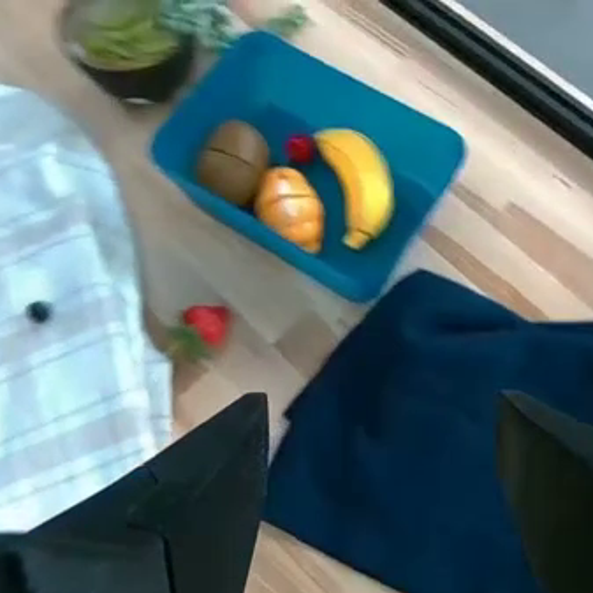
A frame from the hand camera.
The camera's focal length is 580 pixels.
### Which way must you shift to be aligned with the red berry at <298, 146>: left or right?
Left.

### Work out how far left or right the white checked cloth at <13, 407> is from the claw. [centimeters]
Left 22.7cm.

### how far to the yellow banana at <349, 150> from the fingertips
[centimeters]
33.8cm.

### Quick sanity check: is the dark navy cloth at <384, 484> closer than 10cm to the end effector tips?
No.

### Tool tip moves 20cm along its heading. Still short of the white checked cloth at <13, 407> afterwards?
Yes.

### What's the along-axis gap between the gripper tips and the red berry at <298, 146> (centimeters)?
35.5cm.

